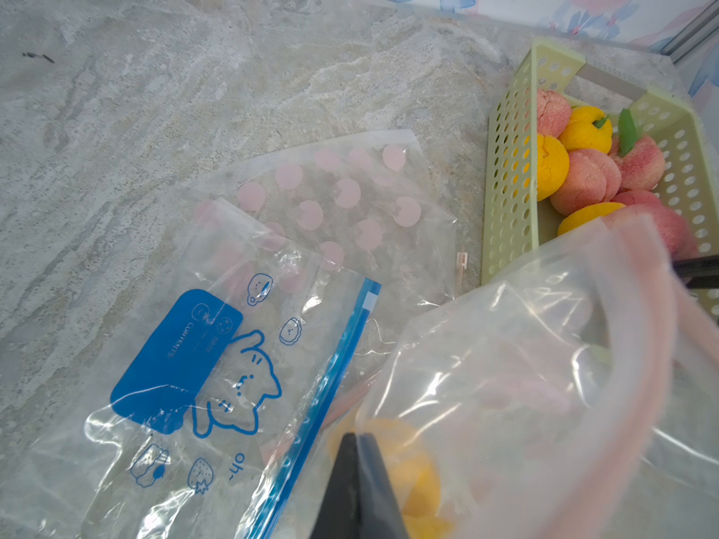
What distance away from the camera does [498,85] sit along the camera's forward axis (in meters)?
0.402

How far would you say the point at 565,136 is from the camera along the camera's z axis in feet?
1.117

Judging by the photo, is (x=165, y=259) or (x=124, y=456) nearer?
(x=124, y=456)

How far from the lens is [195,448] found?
0.209 meters

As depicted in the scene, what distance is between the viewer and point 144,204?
24.8 cm

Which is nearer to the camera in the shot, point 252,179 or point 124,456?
point 124,456

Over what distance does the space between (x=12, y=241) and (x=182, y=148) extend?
0.442 feet

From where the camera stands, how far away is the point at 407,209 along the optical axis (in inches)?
12.03

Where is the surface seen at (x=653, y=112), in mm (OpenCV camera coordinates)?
(331, -165, 341)

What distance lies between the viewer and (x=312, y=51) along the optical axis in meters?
0.339

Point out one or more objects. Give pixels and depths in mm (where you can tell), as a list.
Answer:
- pink-dotted bag (345, 196): 292 mm
- pink-zipper bag (518, 373)
- blue-zipper bag (215, 373): 224 mm

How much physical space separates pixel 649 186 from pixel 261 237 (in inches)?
16.45

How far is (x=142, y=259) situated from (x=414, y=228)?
23.6 cm

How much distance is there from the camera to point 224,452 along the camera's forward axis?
0.212 metres

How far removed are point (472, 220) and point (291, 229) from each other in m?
0.190

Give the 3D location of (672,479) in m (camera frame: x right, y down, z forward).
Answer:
(0.306, 0.192, 0.291)

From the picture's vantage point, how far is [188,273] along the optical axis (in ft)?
0.788

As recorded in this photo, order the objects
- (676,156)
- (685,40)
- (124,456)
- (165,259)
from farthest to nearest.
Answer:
(685,40) > (676,156) > (165,259) > (124,456)
